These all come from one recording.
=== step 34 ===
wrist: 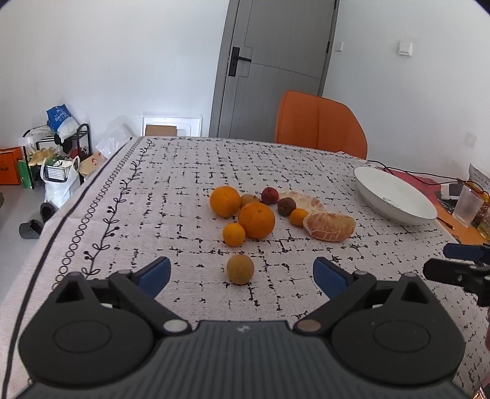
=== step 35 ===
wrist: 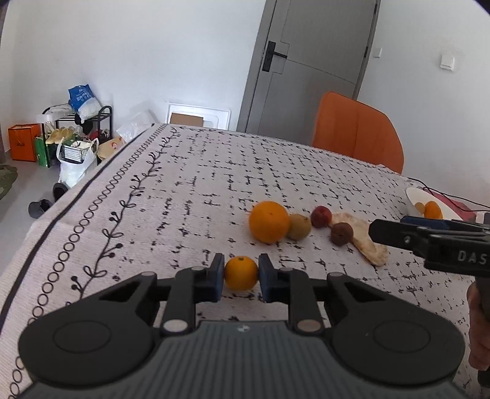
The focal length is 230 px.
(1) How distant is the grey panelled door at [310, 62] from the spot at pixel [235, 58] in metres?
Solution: 0.547 metres
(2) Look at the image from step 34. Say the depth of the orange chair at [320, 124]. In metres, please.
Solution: 0.900 metres
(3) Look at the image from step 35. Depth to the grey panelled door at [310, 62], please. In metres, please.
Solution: 1.403 metres
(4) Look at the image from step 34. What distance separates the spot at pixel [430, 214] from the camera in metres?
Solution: 0.339 metres
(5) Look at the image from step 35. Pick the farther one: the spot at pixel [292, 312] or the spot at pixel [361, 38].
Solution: The spot at pixel [361, 38]
